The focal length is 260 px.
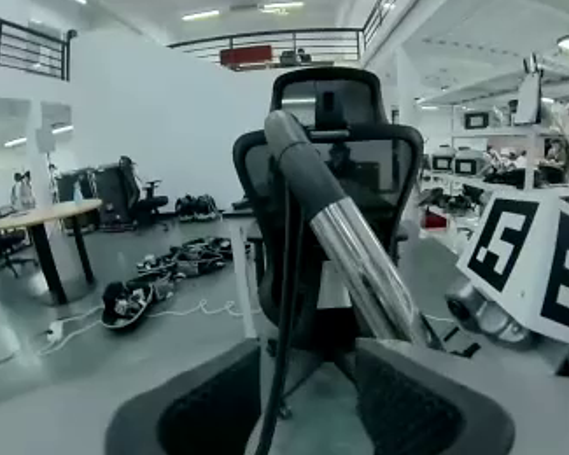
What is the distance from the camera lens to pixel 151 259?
2.441 meters

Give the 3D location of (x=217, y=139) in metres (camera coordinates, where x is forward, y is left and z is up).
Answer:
(4.249, 1.124, 1.465)

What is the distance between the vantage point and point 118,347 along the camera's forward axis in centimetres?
145.4

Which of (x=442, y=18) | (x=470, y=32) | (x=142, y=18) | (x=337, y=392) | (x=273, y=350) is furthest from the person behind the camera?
(x=142, y=18)

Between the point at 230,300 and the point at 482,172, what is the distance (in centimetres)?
239.1

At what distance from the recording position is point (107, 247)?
331.7 centimetres

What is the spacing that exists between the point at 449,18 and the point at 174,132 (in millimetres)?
4226

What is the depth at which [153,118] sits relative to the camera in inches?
162.79

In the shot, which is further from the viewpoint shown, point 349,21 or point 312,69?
point 349,21

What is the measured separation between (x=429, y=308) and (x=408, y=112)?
2533 millimetres

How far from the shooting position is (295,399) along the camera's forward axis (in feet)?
3.521

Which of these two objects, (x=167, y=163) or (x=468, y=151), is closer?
(x=468, y=151)

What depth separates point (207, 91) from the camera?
404.5 centimetres

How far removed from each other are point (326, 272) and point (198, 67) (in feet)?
14.820

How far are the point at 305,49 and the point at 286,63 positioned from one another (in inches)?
23.88

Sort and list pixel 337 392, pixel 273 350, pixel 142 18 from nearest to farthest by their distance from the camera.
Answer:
pixel 337 392 < pixel 273 350 < pixel 142 18

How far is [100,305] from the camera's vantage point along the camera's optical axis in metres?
1.916

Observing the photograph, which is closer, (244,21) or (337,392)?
(337,392)

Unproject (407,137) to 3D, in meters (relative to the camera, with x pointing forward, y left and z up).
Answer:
(0.625, -0.318, 0.235)

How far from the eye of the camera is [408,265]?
2.229 meters

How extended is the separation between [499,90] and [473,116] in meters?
0.354

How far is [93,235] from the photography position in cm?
395.1

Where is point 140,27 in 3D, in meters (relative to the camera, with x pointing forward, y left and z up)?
(6.141, 4.337, 5.782)
